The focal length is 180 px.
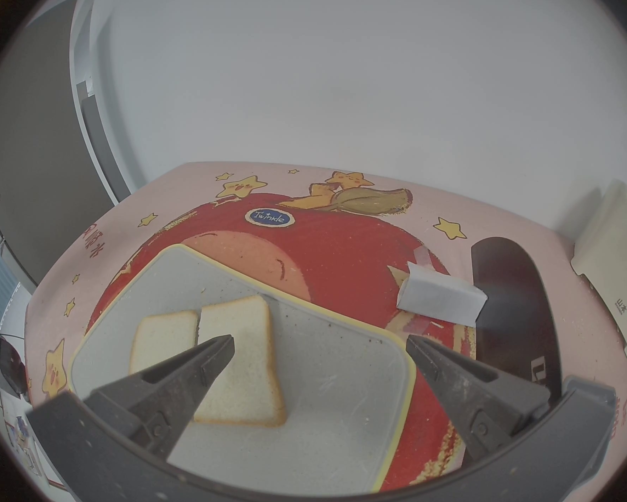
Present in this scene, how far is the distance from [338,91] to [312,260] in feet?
0.849

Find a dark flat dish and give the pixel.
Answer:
(509, 310)

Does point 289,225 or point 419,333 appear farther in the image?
point 289,225

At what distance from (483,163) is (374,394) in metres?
0.328

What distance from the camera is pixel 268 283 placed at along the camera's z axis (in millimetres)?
145

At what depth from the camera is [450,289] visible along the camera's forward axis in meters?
0.104

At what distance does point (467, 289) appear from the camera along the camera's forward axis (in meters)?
0.101

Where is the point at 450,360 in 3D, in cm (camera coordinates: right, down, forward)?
(5.7, 4.6, 5.8)

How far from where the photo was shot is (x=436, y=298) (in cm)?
10.9

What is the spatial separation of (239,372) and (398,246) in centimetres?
16.6

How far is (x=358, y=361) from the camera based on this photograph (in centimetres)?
9.8

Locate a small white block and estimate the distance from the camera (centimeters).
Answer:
(441,299), 10.8 centimeters

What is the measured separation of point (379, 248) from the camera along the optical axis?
169 mm

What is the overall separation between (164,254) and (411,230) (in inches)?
10.79

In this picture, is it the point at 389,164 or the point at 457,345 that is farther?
the point at 389,164

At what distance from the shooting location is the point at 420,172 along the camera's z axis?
9.99 inches

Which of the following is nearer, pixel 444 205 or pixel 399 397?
pixel 399 397

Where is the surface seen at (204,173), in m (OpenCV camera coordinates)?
(-0.239, -0.168, 0.351)

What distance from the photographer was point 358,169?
0.297 m
